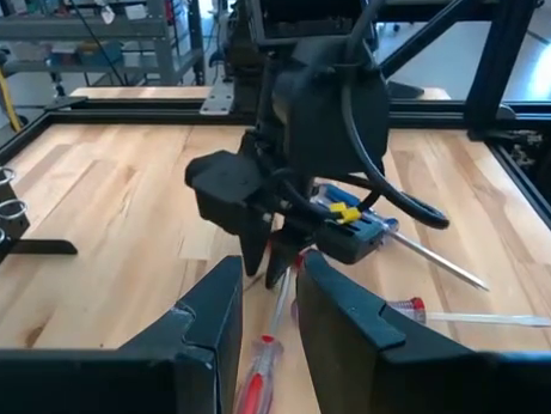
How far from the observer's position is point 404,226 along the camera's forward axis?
0.451 metres

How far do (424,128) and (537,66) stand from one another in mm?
3120

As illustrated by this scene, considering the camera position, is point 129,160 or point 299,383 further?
point 129,160

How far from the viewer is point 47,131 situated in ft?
2.130

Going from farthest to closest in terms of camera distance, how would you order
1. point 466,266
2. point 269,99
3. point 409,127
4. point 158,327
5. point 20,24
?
point 20,24
point 409,127
point 466,266
point 269,99
point 158,327

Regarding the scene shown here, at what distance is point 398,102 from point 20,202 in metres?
0.594

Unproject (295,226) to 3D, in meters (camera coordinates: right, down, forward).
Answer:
(0.015, 0.016, 0.311)

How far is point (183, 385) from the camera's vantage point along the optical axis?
39 millimetres

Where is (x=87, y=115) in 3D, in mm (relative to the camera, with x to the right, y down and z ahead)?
(-340, -166, 669)

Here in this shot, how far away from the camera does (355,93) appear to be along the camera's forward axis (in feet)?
0.709

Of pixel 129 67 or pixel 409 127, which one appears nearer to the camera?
pixel 409 127

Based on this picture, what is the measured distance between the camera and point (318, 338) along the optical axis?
3.44 inches

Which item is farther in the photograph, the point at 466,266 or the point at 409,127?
the point at 409,127

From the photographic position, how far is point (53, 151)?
0.593 m

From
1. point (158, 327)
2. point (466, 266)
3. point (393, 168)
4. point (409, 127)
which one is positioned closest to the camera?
point (158, 327)

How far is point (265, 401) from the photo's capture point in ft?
0.877

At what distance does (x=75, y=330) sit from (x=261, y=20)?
0.971 ft

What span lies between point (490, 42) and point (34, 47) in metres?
2.596

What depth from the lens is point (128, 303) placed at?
35.3 centimetres

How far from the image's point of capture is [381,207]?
0.480 m

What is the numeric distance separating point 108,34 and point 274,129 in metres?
1.999

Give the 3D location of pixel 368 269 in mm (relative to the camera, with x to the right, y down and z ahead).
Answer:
(91, 62, 396)

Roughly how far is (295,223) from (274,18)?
148 mm
